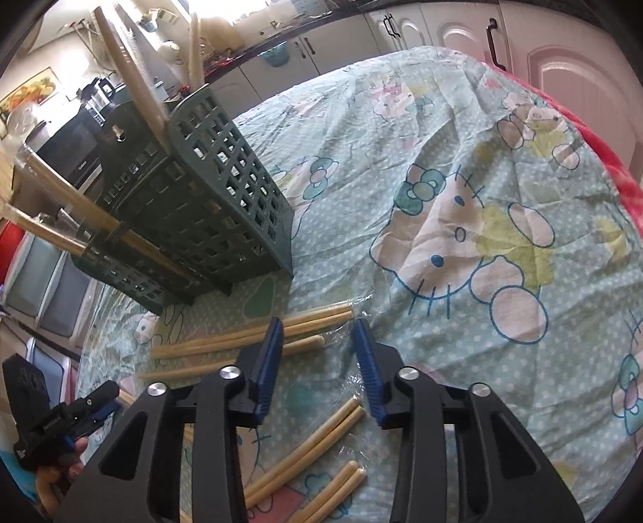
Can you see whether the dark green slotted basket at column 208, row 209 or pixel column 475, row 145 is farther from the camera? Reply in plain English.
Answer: Farther: pixel column 475, row 145
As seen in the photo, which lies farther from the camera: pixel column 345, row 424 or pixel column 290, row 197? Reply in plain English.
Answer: Pixel column 290, row 197 is the more distant one.
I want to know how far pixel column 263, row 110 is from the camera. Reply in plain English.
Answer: Estimated at 43.7 cm.
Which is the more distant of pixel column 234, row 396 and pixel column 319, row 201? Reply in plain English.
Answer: I think pixel column 319, row 201.
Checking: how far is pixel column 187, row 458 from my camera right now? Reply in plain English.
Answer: I'd estimate 11.5 cm.
